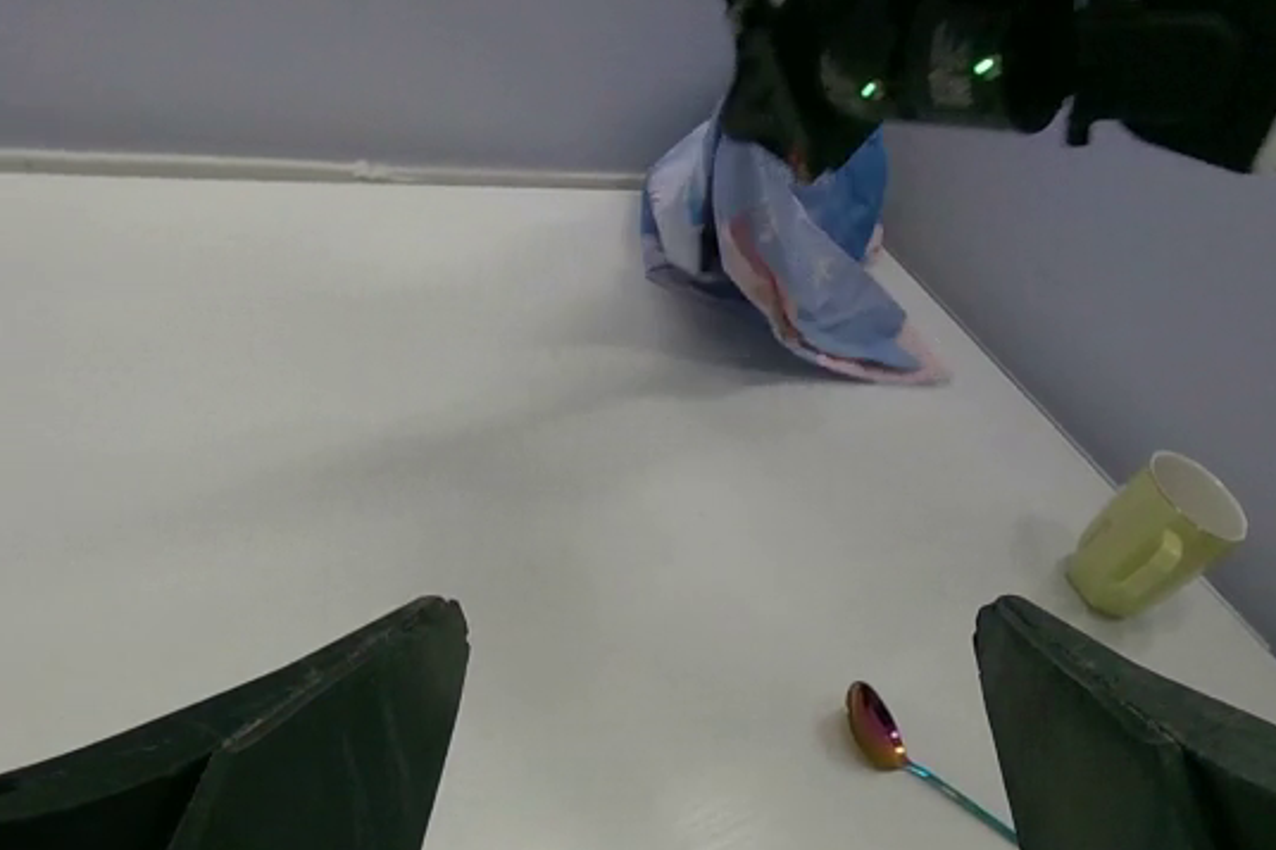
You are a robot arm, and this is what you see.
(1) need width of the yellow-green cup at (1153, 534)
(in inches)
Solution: I'd put it at 3.1 in.
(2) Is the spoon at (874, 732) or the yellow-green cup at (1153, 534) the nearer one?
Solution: It looks like the spoon is nearer.
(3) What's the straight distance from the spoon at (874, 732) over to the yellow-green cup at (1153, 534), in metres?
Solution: approx 0.265 m
